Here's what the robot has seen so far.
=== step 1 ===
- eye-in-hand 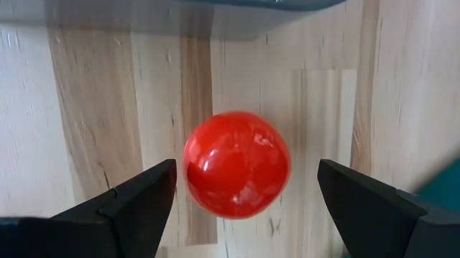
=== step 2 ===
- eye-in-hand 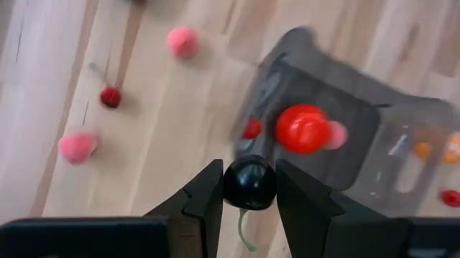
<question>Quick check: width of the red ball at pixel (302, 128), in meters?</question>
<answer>0.059 metres</answer>
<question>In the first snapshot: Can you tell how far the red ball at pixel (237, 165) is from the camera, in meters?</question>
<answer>0.104 metres</answer>
